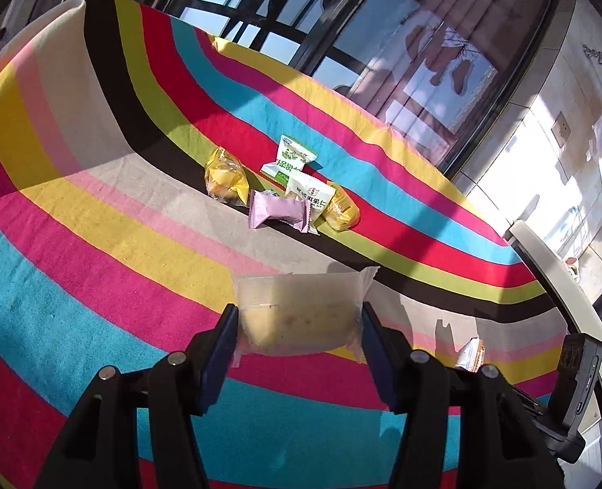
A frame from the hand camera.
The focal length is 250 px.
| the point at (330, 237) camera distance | 33 cm. |
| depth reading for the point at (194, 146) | 28 cm. |
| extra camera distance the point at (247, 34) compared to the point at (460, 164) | 75 cm. |
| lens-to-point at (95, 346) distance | 9 cm. |
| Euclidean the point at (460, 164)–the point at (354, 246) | 54 cm. |
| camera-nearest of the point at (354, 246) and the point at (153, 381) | The point at (153, 381). |
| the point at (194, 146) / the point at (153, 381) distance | 29 cm. |
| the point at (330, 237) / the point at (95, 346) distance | 29 cm. |
